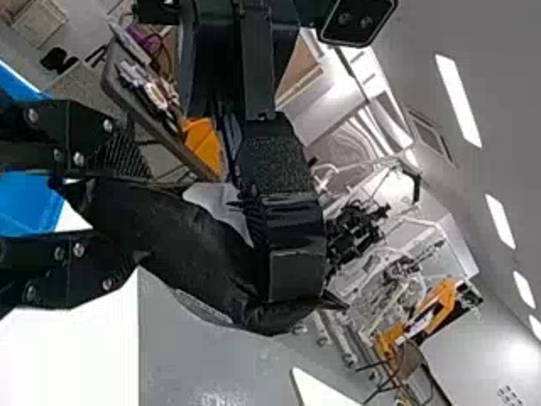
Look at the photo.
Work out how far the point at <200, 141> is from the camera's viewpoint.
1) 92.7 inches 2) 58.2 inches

2

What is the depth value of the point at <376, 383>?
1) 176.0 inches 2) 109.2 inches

1

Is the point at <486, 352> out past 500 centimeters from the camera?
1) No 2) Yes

2

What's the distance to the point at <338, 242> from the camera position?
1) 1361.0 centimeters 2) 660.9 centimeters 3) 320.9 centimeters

3

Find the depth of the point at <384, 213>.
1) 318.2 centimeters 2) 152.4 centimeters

1

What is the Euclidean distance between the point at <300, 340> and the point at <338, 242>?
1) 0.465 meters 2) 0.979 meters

2

